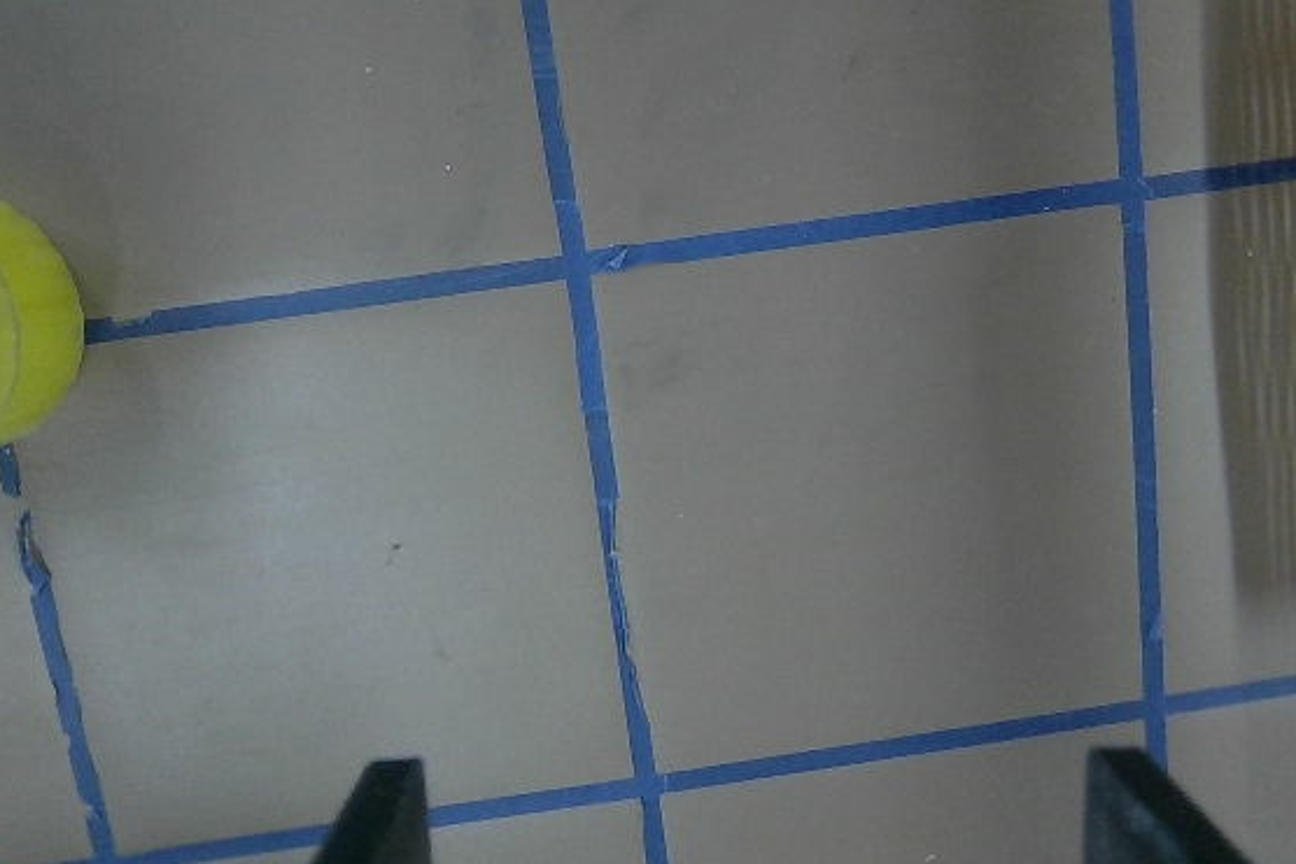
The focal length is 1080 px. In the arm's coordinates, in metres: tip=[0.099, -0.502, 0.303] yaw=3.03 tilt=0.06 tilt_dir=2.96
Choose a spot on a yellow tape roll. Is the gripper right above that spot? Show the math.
Yellow tape roll: at (15, 282)
Where the gripper would land: (655, 439)
Gap right in the image ≈ -0.237 m
Gap up in the image ≈ 0.072 m
Image right, in the arm's axes = (cos(yaw), sin(yaw)) = (cos(3.03), sin(3.03)) = (-0.994, 0.111)
Image up, in the arm's axes = (-sin(yaw), cos(yaw)) = (-0.111, -0.994)
Move = gap right * image right + gap up * image up = -0.237 * (-0.994, 0.111) + 0.072 * (-0.111, -0.994) = (0.228, -0.098) m
Target = tip + move = (0.099, -0.502) + (0.228, -0.098) = (0.327, -0.600) m
Distance to move = sqrt(0.228^2 + (-0.098)^2) = 0.248 m
Lined up (within 0.02 m)? 0.248 >= 0.02, so no
